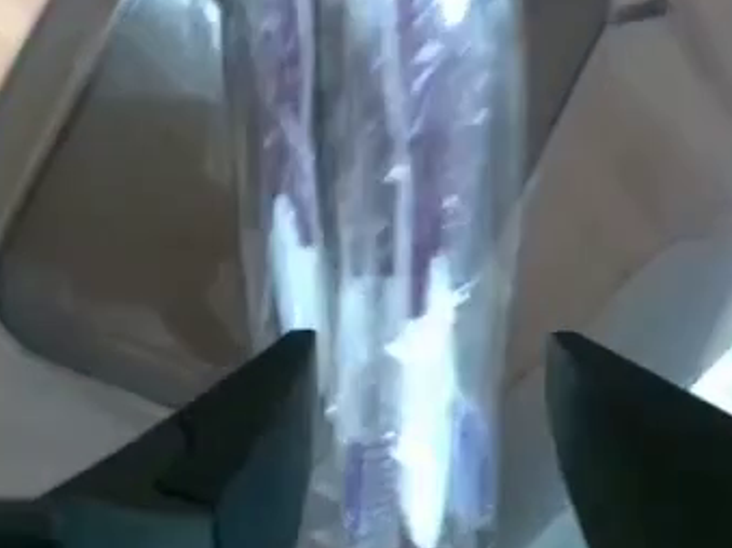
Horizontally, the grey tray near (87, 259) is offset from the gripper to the left.
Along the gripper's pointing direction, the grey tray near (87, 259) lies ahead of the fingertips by 2.6 inches.
